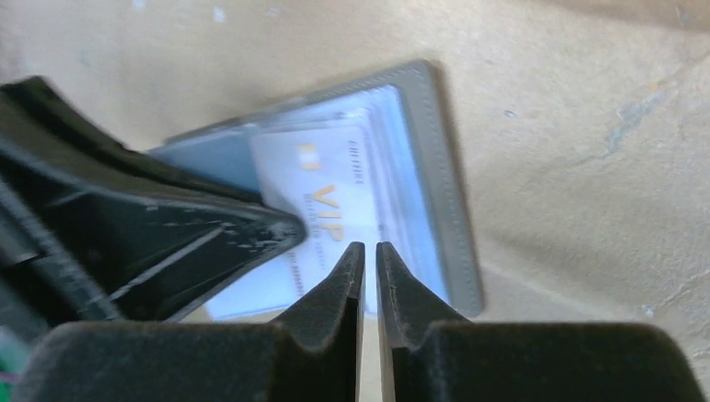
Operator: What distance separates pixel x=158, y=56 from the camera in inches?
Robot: 9.9 inches
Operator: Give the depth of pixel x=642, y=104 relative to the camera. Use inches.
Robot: 4.7 inches
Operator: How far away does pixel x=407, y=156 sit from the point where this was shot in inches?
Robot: 6.6 inches
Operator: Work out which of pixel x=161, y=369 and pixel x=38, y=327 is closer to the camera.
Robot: pixel x=161, y=369
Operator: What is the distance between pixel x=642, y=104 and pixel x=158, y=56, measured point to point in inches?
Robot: 9.7 inches
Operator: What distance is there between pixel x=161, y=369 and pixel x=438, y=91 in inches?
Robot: 5.6 inches
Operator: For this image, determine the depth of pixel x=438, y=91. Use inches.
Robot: 6.2 inches
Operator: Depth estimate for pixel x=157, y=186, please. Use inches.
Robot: 6.6 inches
